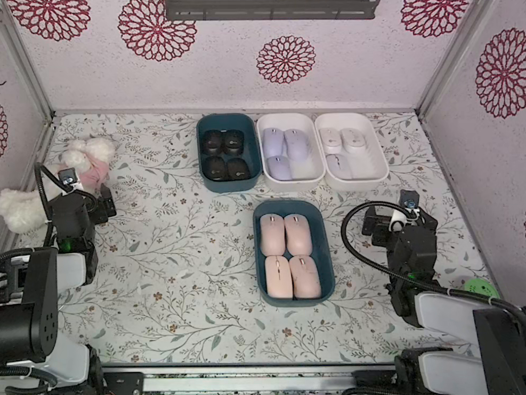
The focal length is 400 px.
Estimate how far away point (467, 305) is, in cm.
55.4
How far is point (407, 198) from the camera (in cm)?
76.0
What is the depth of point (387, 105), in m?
1.270
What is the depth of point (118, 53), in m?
1.114
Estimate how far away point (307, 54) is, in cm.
113.5
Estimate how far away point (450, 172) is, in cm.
115.4
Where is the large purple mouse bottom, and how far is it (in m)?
(298, 142), 1.123 m
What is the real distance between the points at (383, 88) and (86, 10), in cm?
89.1
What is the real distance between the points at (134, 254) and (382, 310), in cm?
57.0
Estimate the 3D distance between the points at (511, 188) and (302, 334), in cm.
59.3
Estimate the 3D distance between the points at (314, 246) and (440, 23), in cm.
68.3
